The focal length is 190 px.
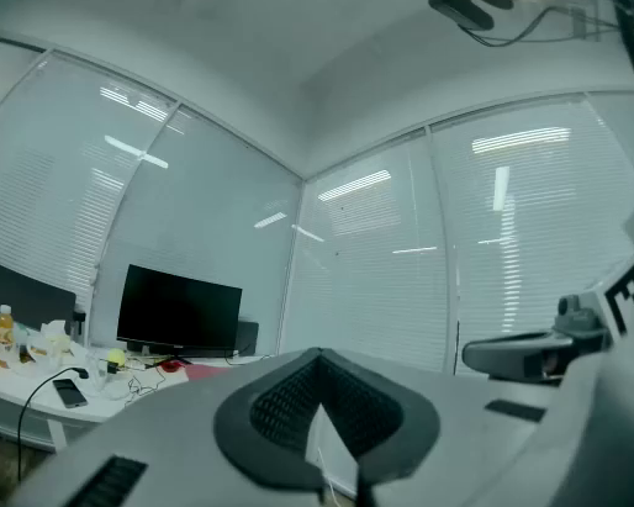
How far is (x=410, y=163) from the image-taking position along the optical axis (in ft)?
3.614

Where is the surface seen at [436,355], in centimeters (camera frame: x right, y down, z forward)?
(56.1, 47.6, 72.2)

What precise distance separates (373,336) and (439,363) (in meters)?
0.368

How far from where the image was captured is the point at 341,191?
143.6cm

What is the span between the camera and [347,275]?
46.62 inches

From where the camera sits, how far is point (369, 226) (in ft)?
3.862

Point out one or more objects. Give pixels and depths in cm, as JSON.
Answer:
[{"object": "monitor", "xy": [179, 310], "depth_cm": 80.2}]

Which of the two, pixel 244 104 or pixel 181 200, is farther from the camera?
pixel 244 104

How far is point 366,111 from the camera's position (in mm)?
1521

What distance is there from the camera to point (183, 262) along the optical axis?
3.235 feet

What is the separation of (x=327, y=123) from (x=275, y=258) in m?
1.616

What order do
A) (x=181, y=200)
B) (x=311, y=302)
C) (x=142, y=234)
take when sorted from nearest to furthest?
(x=142, y=234) < (x=181, y=200) < (x=311, y=302)

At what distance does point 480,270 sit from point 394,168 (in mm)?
844

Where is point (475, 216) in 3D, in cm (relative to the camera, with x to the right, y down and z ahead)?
(79.6, -19.2, 77.3)

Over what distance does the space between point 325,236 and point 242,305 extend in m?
0.790

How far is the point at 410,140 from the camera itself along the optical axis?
1.145m

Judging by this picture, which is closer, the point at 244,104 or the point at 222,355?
the point at 222,355

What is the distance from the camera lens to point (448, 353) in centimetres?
68.7
